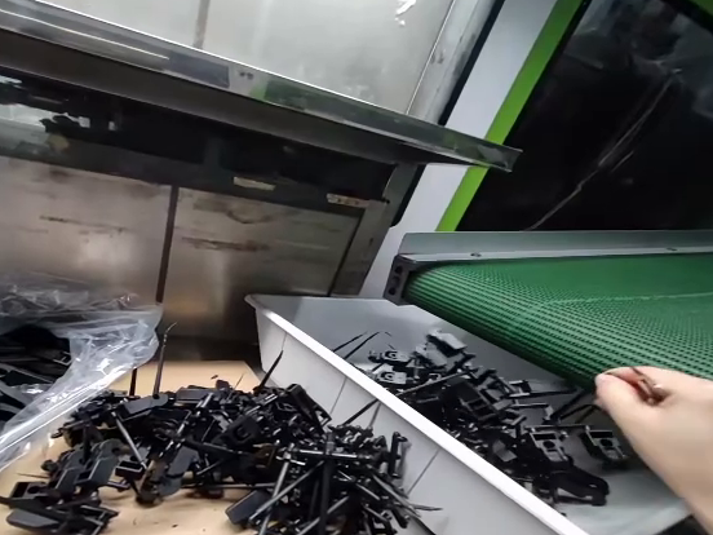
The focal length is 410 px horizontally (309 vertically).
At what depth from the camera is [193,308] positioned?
0.69 m

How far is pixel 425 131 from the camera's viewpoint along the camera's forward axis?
1.469 ft

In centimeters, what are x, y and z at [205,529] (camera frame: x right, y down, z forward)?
(-10.1, 24.0, 22.8)

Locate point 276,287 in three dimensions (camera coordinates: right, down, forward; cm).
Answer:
(-12.2, 4.0, 62.2)

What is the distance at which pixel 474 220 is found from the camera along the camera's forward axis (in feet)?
7.99

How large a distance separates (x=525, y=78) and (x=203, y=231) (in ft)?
1.87

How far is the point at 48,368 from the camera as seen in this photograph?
1.127 feet

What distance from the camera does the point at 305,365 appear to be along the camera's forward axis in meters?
0.43

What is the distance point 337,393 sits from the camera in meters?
0.39

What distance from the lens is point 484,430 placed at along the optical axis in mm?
353

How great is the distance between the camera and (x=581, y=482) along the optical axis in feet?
1.28

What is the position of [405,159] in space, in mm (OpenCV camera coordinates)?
(54, -179, 623)

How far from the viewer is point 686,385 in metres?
0.25
